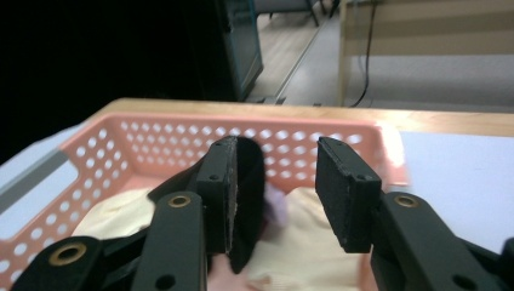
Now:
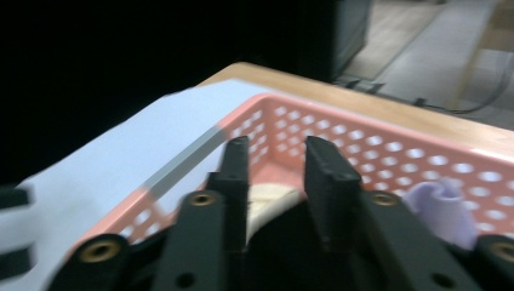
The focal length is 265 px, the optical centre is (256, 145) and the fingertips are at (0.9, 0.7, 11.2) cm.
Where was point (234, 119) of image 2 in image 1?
[74, 140]
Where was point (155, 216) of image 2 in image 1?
out of view
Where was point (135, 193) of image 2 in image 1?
out of view
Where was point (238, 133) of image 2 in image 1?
[83, 153]
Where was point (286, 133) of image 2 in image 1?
[141, 145]
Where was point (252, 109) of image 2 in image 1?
[95, 129]
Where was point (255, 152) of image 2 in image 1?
[112, 167]
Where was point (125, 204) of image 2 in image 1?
out of view
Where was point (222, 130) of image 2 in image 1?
[60, 151]
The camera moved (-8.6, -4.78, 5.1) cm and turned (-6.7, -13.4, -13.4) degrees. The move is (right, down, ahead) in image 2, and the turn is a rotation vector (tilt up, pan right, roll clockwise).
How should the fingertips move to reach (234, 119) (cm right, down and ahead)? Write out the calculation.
Same point in image 1: (74, 140)
Lens distortion: small
With the camera's turn undone = (74, 140) rotated by (6.7, 13.4, 13.4) degrees = (160, 80)
Parallax in x = 160 - 234 = -74 px
Pixels from centre = 160 - 256 = -96 px
Depth = (focal length * move right - pixels from centre * move ahead) / parallax = (265 * (-8.6) - (-96) * 5.1) / (-74) = (-2279 - (-489.6)) / (-74) = -1789.4 / (-74) = 24.2 cm
Right of the camera = (x - centre x) * depth / focal length = (234 - 256) * 24.2 / 265 = -2.0 cm
Down from the camera = (y - centre y) * depth / focal length = (119 - 145) * 24.2 / 265 = -2.4 cm
Offset = (right, down, depth) - fingertips = (-2.0, -2.4, 24.2) - (0.9, 0.7, 11.2) = (-2.9, -3.1, 13.0) cm
Would the fingertips close on that exact spot? no
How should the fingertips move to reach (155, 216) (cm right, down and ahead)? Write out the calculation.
Same point in image 1: out of view, so can't triangulate
Depth ~ 19.5 cm
Right of the camera = (x - centre x) * depth / focal length = (155 - 256) * 19.5 / 265 = -7.4 cm
Down from the camera = (y - centre y) * depth / focal length = (216 - 145) * 19.5 / 265 = 5.2 cm
Offset = (right, down, depth) - fingertips = (-7.4, 5.2, 19.5) - (0.9, 0.7, 11.2) = (-8.3, 4.5, 8.3) cm
Would the fingertips close on that exact spot? no
